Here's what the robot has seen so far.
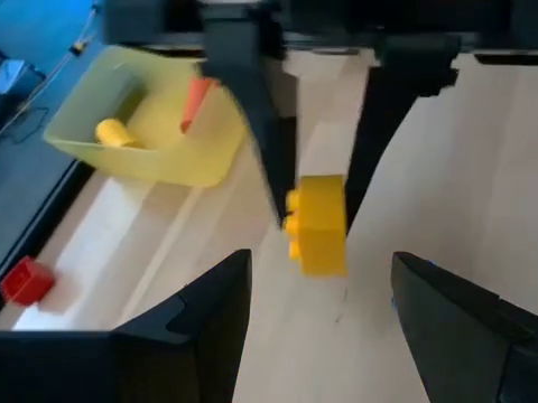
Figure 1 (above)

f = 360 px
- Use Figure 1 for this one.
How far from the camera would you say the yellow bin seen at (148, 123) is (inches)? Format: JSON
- {"answer_in": 16.1}
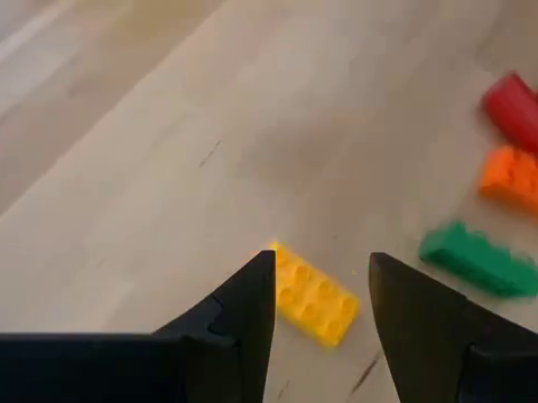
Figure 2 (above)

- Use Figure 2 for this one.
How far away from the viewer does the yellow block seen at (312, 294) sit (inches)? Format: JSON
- {"answer_in": 8.2}
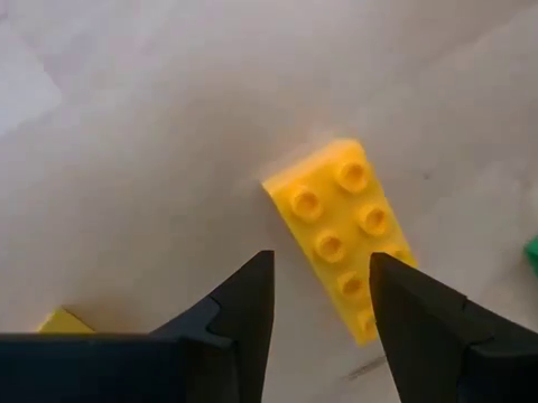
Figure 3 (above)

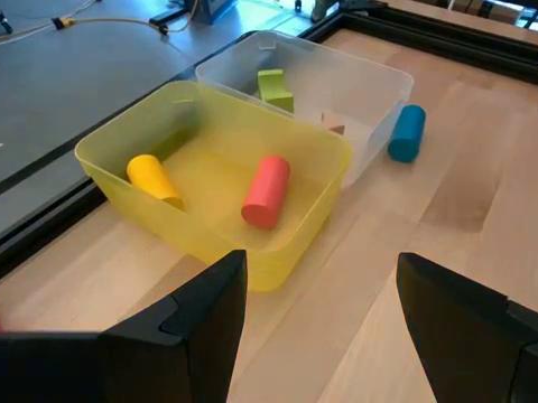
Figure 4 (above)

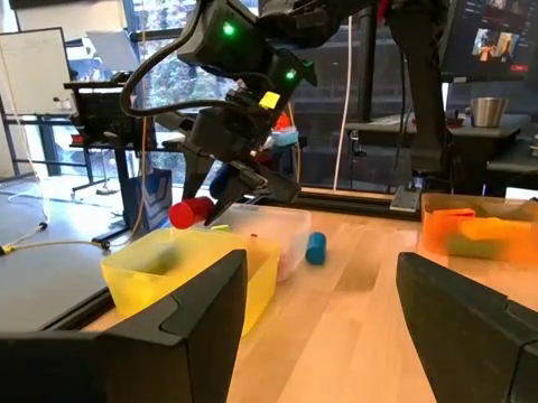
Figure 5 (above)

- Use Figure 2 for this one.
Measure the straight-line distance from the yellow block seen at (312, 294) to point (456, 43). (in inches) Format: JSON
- {"answer_in": 9.8}
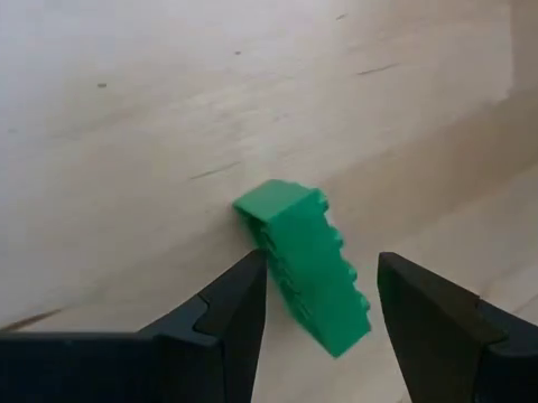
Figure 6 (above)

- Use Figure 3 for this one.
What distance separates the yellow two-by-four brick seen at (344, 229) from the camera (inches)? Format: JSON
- {"answer_in": 4.5}
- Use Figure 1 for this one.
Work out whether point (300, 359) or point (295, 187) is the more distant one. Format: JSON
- {"answer": "point (300, 359)"}
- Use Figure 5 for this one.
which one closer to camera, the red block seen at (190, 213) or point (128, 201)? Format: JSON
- {"answer": "red block seen at (190, 213)"}
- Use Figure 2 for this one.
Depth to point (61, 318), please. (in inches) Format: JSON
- {"answer_in": 8.4}
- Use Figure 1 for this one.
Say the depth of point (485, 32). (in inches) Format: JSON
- {"answer_in": 4.5}
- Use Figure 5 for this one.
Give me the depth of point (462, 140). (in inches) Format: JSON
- {"answer_in": 36.4}
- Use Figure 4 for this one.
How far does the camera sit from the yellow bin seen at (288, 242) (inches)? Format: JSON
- {"answer_in": 9.1}
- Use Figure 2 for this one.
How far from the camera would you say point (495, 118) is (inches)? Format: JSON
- {"answer_in": 10.7}
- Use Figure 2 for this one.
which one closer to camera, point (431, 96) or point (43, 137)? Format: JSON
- {"answer": "point (43, 137)"}
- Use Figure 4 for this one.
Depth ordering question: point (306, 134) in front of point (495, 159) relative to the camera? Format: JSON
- {"answer": true}
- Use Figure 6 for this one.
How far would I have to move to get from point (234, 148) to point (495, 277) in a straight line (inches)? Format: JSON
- {"answer_in": 7.6}
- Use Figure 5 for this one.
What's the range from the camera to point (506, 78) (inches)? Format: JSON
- {"answer_in": 47.4}
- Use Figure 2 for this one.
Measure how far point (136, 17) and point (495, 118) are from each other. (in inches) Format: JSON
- {"answer_in": 11.2}
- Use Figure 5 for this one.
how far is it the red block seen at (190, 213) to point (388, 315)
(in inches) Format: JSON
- {"answer_in": 10.0}
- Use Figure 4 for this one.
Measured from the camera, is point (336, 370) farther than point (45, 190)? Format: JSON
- {"answer": false}
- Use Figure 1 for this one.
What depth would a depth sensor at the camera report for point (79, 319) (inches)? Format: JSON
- {"answer_in": 12.2}
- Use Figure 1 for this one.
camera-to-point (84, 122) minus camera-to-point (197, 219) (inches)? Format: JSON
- {"answer_in": 2.7}
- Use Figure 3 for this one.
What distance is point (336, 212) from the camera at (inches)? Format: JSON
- {"answer_in": 4.4}
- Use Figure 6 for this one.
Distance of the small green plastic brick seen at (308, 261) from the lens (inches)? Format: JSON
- {"answer_in": 4.9}
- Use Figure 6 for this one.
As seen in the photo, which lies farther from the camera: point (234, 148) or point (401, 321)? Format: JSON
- {"answer": "point (234, 148)"}
